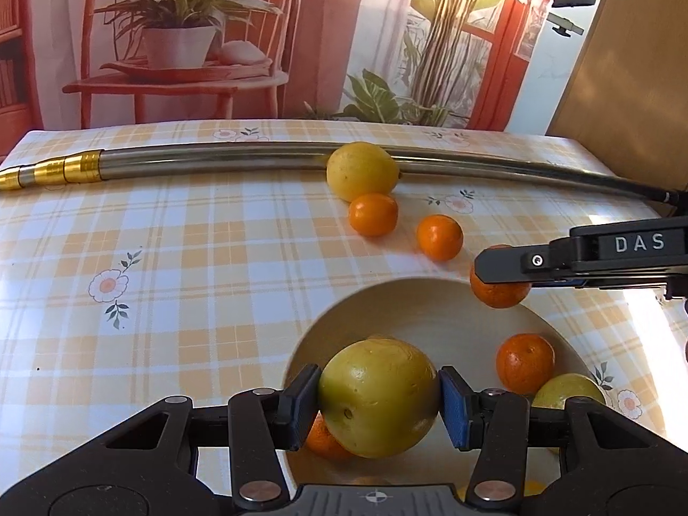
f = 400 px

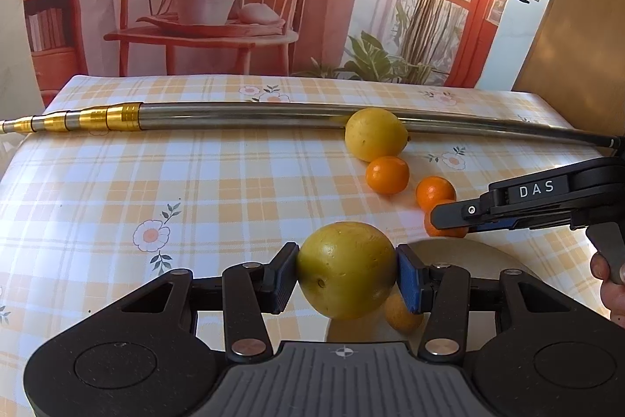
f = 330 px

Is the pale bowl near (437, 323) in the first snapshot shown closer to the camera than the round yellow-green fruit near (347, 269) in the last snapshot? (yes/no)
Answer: no
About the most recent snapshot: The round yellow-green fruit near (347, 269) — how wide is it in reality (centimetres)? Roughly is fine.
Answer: 4
